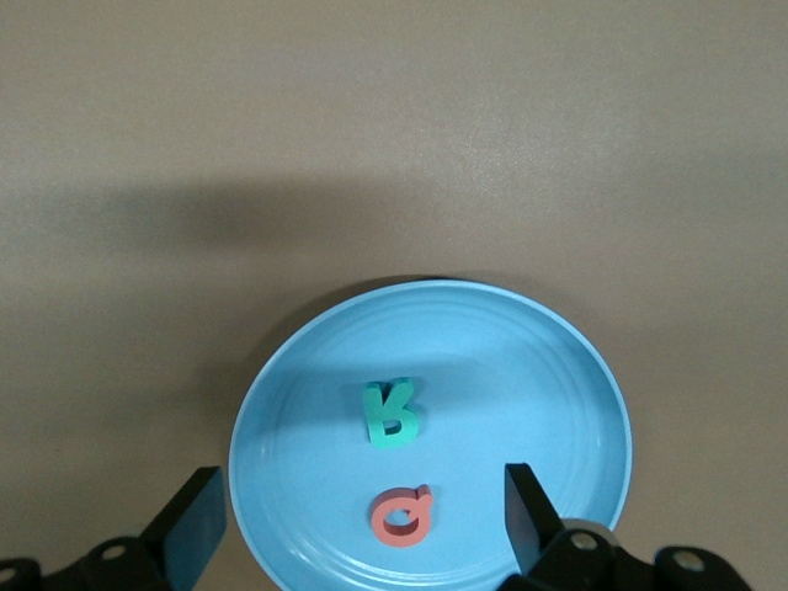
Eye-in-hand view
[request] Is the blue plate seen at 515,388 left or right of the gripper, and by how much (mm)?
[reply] Right 73 mm.
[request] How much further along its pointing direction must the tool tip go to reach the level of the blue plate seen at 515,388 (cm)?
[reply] 8.2 cm.
